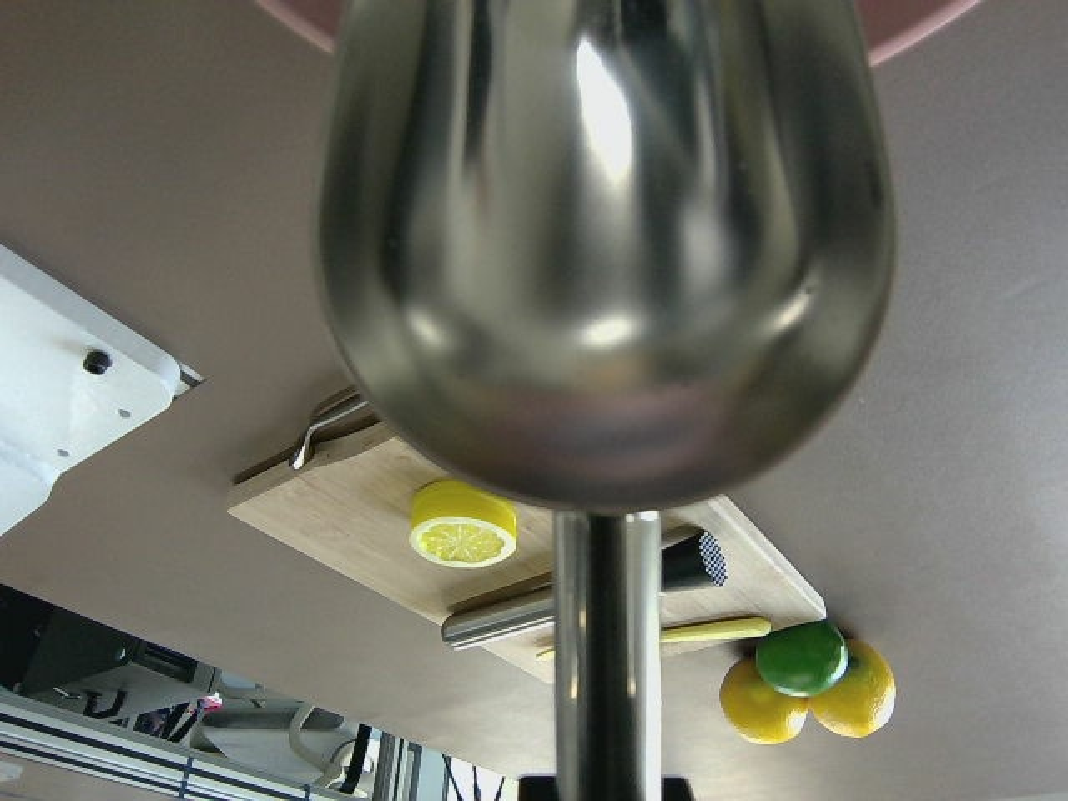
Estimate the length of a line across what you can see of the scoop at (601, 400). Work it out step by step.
Physical size ≈ 7.0 cm
Endpoints: (371, 400), (835, 400)
Apparent size = 835 - 371 = 464 px
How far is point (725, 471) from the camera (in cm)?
11.5
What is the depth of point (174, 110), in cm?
27.2
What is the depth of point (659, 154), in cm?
10.1
